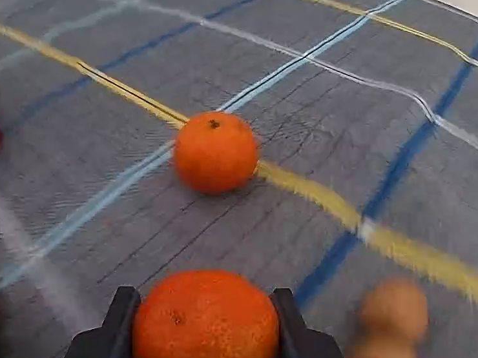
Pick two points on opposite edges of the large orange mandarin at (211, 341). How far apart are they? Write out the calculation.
Actual size ≈ 3.7 cm
Edge pixels: (132, 341), (278, 341)
Size in pixels = 278 − 132 = 146 px
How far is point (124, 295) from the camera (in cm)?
11.2
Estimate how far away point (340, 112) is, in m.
0.218
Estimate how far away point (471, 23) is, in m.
0.311
